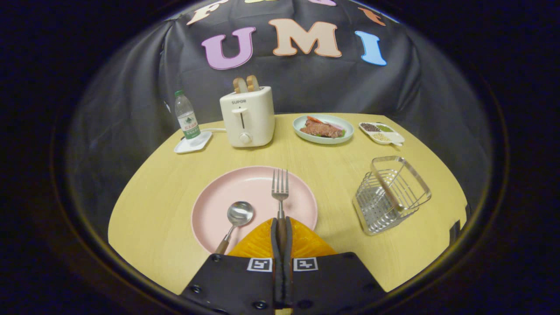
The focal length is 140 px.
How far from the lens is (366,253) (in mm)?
147

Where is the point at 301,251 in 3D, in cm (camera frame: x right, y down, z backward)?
(1.2, 6.9, -7.9)

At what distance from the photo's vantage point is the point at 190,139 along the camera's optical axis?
422 millimetres

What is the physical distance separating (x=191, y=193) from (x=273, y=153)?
0.772 ft

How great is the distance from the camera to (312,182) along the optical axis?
0.934 feet

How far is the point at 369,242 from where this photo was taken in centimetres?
16.4

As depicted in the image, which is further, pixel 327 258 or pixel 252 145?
pixel 252 145

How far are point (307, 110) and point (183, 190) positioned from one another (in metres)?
0.68

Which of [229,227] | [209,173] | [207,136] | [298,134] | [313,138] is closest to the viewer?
[229,227]

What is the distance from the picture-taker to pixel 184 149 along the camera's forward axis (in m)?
0.43

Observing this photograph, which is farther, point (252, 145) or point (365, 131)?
point (365, 131)

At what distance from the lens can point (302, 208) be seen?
0.733ft

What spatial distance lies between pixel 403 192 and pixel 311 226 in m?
0.23

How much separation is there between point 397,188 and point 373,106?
26.17 inches

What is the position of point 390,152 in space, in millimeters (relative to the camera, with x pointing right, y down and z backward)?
(330, -36, -350)

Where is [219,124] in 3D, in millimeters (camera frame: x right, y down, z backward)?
(-300, -212, -607)

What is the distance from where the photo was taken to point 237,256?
65mm

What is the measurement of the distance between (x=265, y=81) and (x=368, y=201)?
0.70 m

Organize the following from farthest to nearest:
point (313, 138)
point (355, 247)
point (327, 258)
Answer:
point (313, 138), point (355, 247), point (327, 258)

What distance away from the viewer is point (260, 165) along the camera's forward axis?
33.9cm

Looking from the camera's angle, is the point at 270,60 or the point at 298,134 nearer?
the point at 298,134

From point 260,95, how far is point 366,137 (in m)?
0.37

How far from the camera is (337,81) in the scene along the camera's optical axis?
582mm
